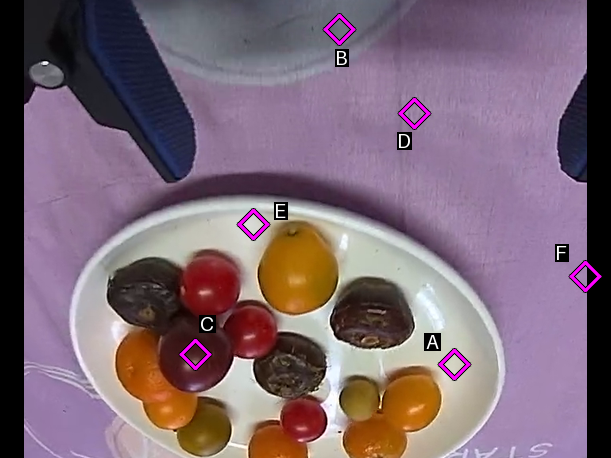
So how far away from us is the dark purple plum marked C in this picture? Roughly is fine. 23cm
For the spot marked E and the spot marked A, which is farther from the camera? the spot marked A
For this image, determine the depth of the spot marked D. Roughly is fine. 20cm
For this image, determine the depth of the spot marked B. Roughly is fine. 19cm
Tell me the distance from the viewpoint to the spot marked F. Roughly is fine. 23cm
